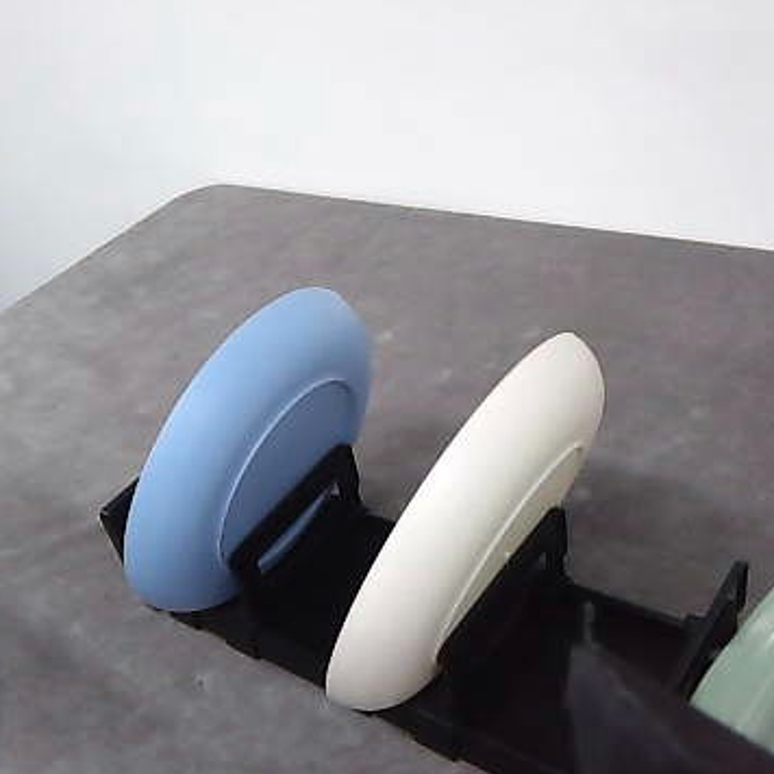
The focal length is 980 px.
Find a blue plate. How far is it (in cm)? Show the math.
Position in the image: (277, 394)
Edges: (133, 589), (351, 309)
Span in pixels = √((351 - 133)² + (589 - 309)²) = 355 px
Physical span ≈ 18.5 cm
Depth = focal length × physical span / span in pixels = 980 × 18.5 / 355 = 51.1 cm
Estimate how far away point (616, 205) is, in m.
0.811
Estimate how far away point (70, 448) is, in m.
0.786
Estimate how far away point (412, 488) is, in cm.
64.2
